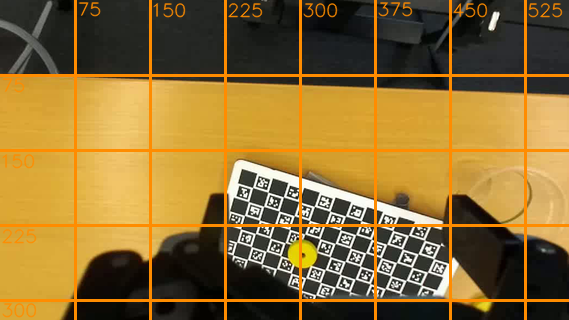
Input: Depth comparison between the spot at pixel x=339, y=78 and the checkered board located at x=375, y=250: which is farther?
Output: the spot at pixel x=339, y=78
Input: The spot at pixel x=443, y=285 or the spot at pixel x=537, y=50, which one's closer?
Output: the spot at pixel x=443, y=285
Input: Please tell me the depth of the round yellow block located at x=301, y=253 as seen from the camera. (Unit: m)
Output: 0.515 m
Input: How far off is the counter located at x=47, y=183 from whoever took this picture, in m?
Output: 0.536 m
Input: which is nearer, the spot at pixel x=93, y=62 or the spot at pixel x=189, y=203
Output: the spot at pixel x=189, y=203
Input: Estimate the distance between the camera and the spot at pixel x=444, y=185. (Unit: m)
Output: 0.499 m
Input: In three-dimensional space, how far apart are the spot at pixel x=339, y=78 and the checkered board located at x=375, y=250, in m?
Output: 1.047 m
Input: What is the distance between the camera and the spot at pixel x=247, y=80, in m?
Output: 1.496 m
